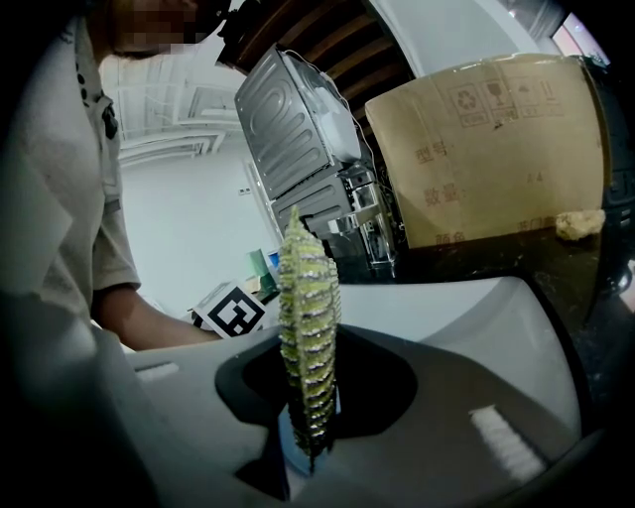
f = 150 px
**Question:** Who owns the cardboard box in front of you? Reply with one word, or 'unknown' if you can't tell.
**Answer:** Unknown

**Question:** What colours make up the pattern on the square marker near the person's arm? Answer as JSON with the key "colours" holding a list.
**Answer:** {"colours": ["black", "white"]}

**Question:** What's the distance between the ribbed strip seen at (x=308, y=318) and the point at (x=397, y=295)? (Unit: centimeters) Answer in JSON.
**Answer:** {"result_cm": 21.1}

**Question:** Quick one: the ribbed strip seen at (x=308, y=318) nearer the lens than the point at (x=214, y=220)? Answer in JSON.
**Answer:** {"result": true}

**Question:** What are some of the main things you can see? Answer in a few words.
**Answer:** Cardboard box, person, square marker, green ribbed piece

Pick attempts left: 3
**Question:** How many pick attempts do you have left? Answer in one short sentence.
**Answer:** I have 3 pick attempts left.

